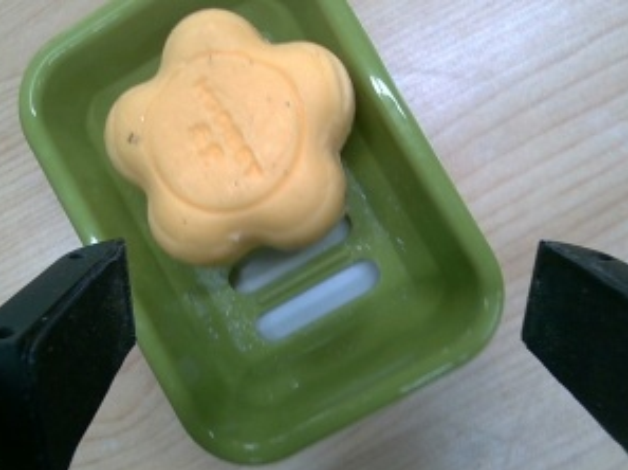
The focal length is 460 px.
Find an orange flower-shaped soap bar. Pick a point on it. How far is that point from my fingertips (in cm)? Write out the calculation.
Where the fingertips would meet: at (322, 262), depth: about 11.2 cm
Orange flower-shaped soap bar: at (227, 134), depth: about 10.9 cm
Ahead = object depth - fingertip depth = 10.9 - 11.2 = -0.3 cm
Right of the fingertips: about -2.3 cm
Down from the fingertips: about -3.0 cm
Straight-line distance = sqrt(ahead^2 + right^2 + down^2) = sqrt((-0.3)^2 + (-2.3)^2 + (-3.0)^2) = 3.8 cm
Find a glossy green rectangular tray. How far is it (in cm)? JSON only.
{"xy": [263, 392], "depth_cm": 13.9}
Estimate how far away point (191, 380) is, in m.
0.12
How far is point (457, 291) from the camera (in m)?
0.13
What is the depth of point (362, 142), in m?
0.13
